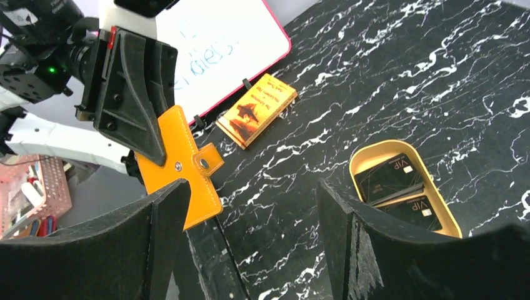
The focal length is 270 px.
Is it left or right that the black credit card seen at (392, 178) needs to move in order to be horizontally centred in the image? Left.
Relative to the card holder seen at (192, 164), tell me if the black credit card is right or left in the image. Right.
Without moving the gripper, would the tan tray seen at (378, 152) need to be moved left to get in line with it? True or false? True.
